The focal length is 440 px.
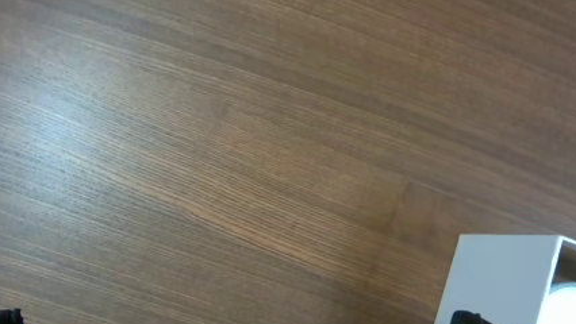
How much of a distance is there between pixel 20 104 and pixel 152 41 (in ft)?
0.386

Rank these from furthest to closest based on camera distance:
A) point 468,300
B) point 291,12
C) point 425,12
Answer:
point 425,12 > point 291,12 > point 468,300

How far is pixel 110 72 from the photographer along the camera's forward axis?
1.146ft

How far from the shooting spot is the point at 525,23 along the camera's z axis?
1.436 ft

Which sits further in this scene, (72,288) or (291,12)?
(291,12)

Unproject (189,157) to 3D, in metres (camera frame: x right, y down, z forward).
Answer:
(-0.080, -0.004, 0.352)

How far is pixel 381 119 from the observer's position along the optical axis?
0.392 m

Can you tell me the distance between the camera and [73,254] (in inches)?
12.61

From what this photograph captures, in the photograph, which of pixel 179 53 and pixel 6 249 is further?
pixel 179 53

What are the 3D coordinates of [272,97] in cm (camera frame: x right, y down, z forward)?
(-1.4, -5.4, 37.5)

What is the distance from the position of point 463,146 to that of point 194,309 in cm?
26.9

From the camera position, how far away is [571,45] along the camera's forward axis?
444mm

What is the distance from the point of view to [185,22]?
0.370 metres

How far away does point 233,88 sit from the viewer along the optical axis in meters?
0.369

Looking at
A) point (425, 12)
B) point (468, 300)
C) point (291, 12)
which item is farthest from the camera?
point (425, 12)

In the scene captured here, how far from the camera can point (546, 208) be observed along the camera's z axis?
0.411m

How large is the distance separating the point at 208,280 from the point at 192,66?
0.176 metres

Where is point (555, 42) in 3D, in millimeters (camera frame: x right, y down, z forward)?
(247, -111, 441)

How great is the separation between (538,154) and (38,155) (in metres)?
0.429

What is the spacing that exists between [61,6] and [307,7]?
21.0cm

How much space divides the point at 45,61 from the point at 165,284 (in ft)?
0.673

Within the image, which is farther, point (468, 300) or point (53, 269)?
point (468, 300)

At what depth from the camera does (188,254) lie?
0.339 m
